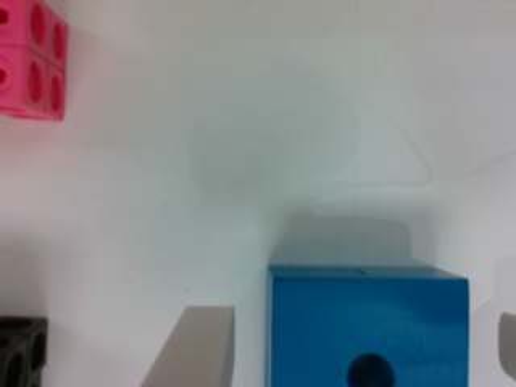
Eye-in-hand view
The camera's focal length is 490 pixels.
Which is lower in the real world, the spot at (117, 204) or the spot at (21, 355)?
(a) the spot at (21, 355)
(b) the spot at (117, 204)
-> (b)
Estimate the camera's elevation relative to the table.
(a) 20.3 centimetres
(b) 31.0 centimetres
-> (a)
